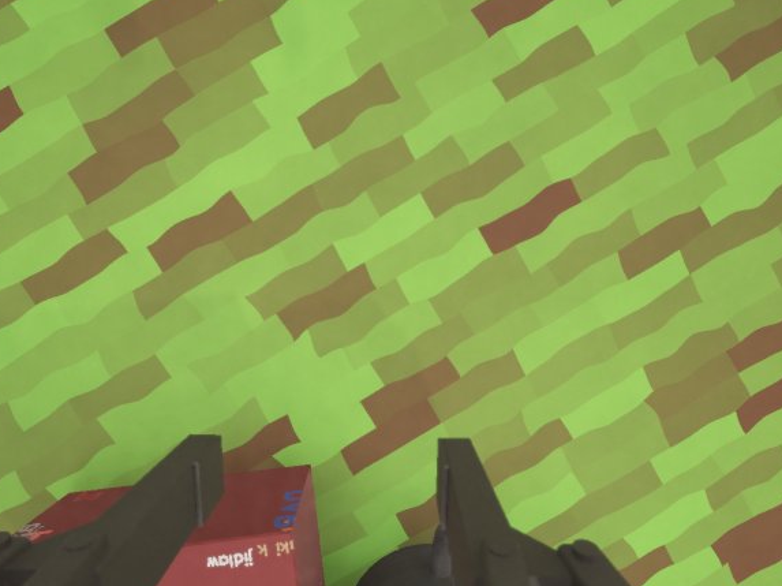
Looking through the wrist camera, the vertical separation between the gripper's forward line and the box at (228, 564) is 6 cm down.
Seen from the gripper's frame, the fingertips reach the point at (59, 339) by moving 15 cm to the left, 1 cm up and 10 cm forward.
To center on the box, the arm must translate left.
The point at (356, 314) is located 11 cm from the end effector's fingertips.
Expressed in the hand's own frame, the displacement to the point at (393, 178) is 2 cm to the right, 9 cm up and 12 cm forward.
